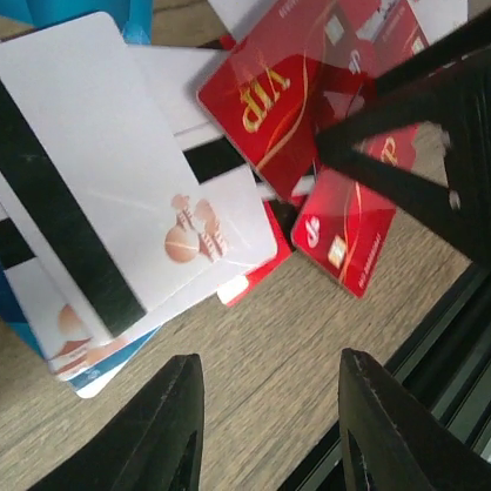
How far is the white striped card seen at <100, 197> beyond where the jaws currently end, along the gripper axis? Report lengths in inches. 2.1
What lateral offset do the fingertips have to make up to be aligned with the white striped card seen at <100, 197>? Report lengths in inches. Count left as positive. +2.0
